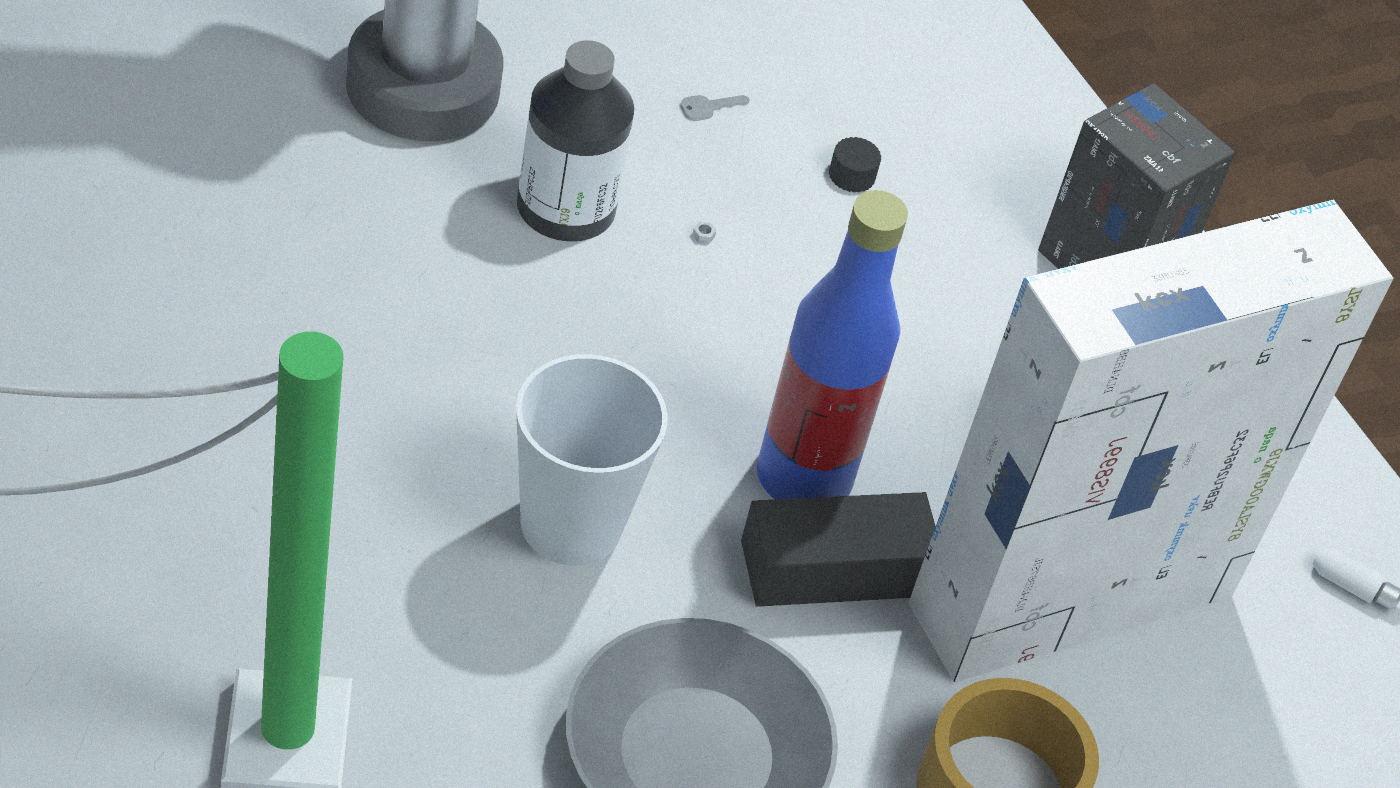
please estimate depth for the point at column 714, row 148
(Unit: meters) A rough figure will do. Use a full sentence.
The z-distance from the camera to the point at column 714, row 148 is 1.8 metres.
Please report the distance between the lens and the plug at column 1356, row 577. (Unit: meters) A rough figure will do. Use a full sentence.
The range from the camera to the plug at column 1356, row 577 is 1.7 metres.
Compute the depth of the cap at column 855, row 164 in camera coordinates. (Unit: meters) A rough figure will do. Use a full sentence.
From the lens, the cap at column 855, row 164 is about 1.8 metres away.
